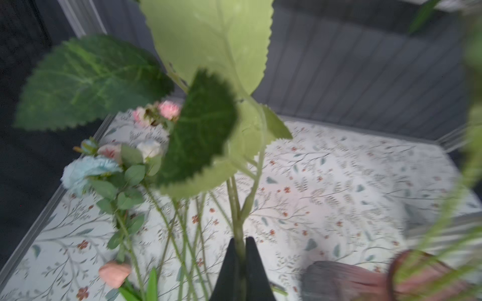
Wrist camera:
> How wide is the pink bud near (114, 272) where the fingers would close on it?
[a] 4.2 centimeters [b] 2.6 centimeters
[a]
> How far would I have to move to get from the pink bud near (114, 272) to the thick green stem near (121, 221) in a straight line?
[a] 4.0 centimeters [b] 2.1 centimeters [c] 7.7 centimeters
[c]
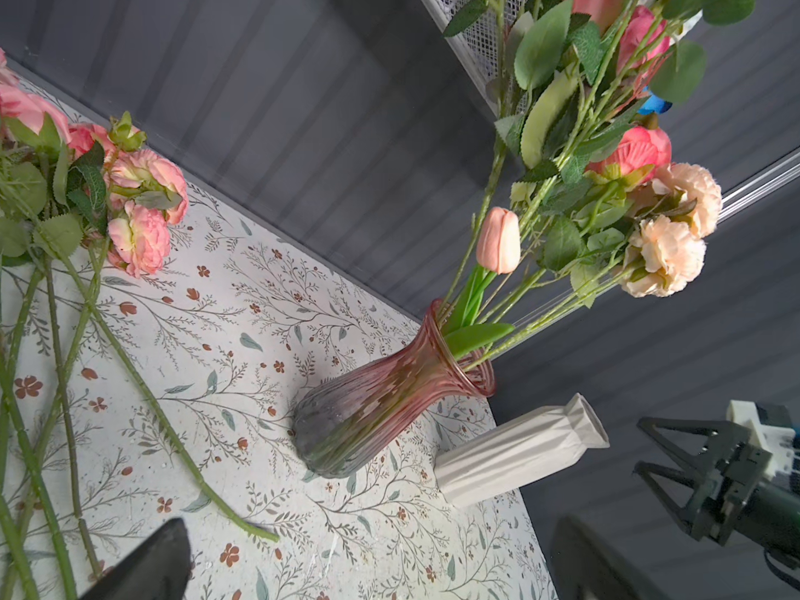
> How wide is the pink tulip near (499, 234) where the fingers would close on it?
[a] 2.0 centimeters [b] 3.1 centimeters [c] 1.3 centimeters
[b]
> How far would I have to move to get from the white ribbed vase near (543, 441) to the stem near (247, 528) in a straight line?
[a] 72.9 centimeters [b] 38.3 centimeters
[b]
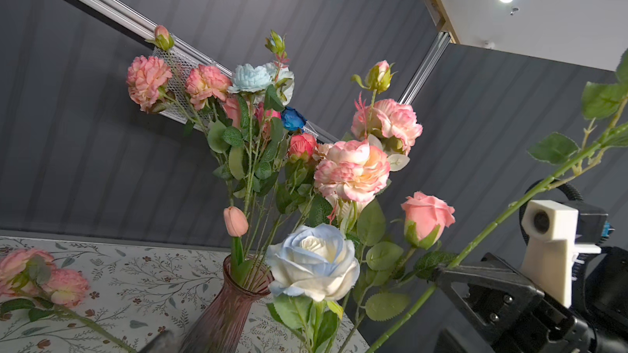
> How wide is the pink bloom near (148, 75) where the fingers would close on it?
[a] 25.9 centimeters [b] 14.8 centimeters [c] 4.8 centimeters [d] 8.5 centimeters
[c]
> How far would I have to move to get from the stem near (64, 311) to the pink bloom near (148, 75) in a straight line?
[a] 65.3 centimeters [b] 39.9 centimeters
[b]
